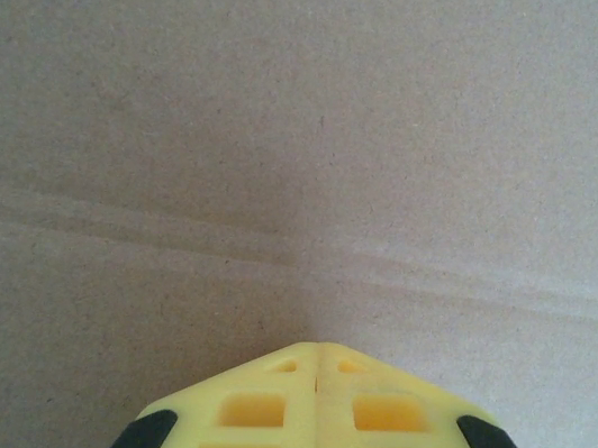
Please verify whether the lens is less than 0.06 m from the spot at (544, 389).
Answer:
no
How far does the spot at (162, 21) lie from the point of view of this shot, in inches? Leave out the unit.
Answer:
3
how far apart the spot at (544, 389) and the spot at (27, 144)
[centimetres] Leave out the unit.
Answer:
15
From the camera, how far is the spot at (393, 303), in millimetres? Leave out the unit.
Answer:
103
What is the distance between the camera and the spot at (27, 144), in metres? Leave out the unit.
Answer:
0.07
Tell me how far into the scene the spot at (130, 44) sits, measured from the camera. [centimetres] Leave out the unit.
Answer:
7
